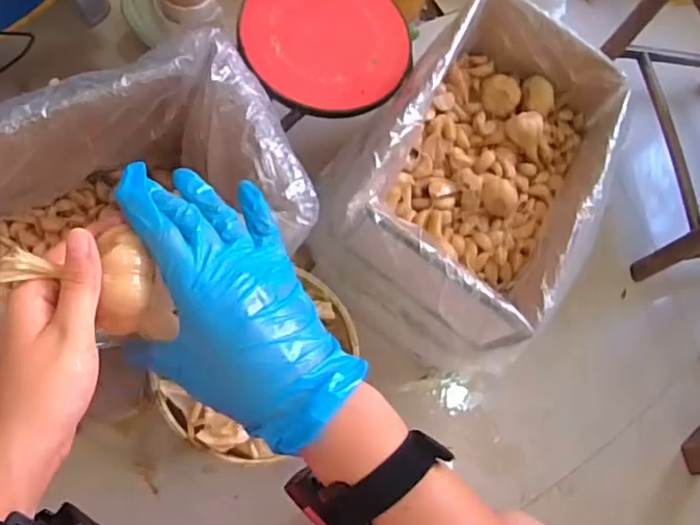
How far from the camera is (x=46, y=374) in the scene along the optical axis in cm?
28.4

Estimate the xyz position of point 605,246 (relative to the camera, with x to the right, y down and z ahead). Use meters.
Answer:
(0.444, -0.012, 1.029)

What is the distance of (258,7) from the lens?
0.762m

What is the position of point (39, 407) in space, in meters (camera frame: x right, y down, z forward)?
(-0.145, 0.075, 0.279)

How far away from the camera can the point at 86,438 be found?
783 millimetres

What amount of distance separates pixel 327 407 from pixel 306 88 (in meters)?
0.506

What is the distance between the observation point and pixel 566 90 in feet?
2.750

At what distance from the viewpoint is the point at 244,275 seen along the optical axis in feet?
1.107

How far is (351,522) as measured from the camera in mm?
323

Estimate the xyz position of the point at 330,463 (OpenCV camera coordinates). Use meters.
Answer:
(-0.005, 0.101, 0.314)

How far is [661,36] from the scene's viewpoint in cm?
93.0

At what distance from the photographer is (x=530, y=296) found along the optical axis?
0.684 meters

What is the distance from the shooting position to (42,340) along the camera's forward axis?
0.289m
